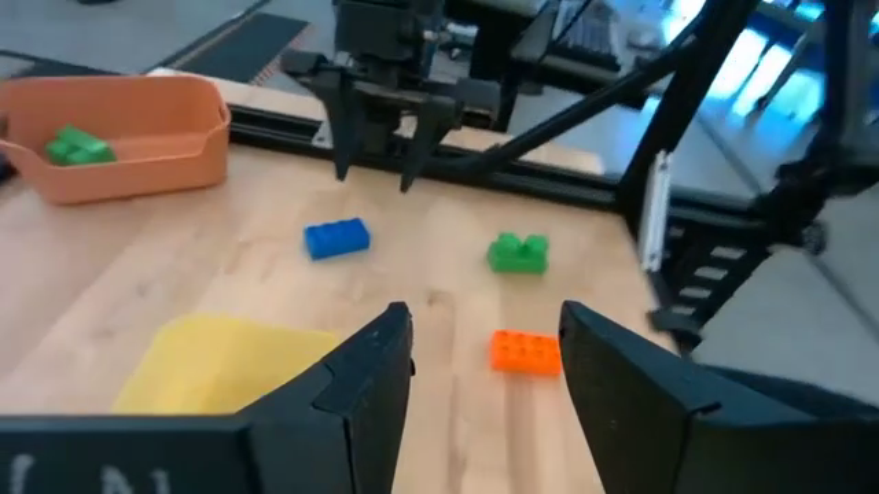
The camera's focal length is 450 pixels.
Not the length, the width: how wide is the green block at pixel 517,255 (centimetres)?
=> roughly 4.0 centimetres
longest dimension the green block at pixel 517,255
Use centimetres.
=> roughly 6.3 centimetres
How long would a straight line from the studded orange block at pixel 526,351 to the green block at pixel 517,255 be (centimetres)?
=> roughly 12.8 centimetres
